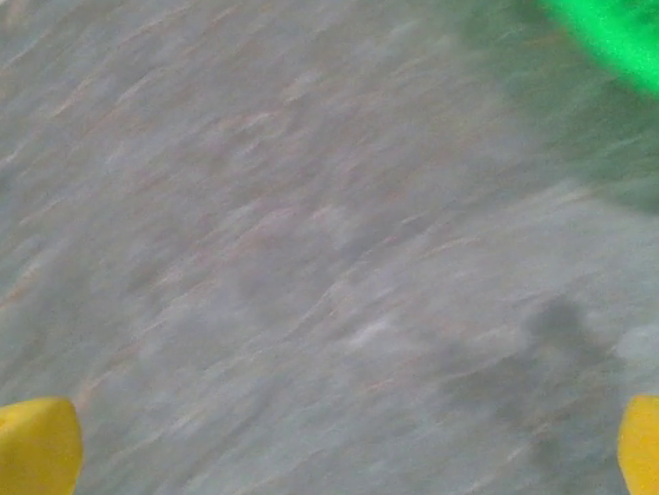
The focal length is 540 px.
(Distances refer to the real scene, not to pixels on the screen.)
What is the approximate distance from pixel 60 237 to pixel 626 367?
0.36m

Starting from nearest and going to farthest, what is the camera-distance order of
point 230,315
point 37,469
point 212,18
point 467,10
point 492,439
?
point 37,469, point 492,439, point 467,10, point 230,315, point 212,18

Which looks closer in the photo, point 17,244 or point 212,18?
point 212,18

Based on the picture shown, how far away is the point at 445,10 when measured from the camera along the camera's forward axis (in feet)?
0.99

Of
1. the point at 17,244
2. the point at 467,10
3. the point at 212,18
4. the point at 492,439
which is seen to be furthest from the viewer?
the point at 17,244

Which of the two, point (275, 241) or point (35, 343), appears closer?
point (275, 241)

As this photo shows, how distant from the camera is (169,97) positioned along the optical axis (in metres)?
0.37

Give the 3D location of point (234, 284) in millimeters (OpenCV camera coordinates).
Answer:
(-57, 22, 330)

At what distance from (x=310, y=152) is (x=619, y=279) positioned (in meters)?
0.18

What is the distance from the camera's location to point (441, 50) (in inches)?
11.76

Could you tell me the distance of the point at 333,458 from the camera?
292 mm

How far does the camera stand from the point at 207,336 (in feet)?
1.09

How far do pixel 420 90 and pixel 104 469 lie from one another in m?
0.30

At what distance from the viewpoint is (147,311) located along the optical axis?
352mm

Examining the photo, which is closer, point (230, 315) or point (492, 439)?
point (492, 439)

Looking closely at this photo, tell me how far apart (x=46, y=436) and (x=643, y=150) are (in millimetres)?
268

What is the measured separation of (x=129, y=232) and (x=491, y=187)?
0.24 meters

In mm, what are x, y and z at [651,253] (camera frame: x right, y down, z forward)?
(150, 3, 246)

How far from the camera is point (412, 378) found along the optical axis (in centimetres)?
28.2

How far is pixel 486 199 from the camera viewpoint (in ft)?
0.91

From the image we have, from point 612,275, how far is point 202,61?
284mm

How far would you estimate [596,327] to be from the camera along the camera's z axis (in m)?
0.25

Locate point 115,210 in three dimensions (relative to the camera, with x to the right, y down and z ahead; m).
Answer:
(-0.147, -0.025, 0.374)
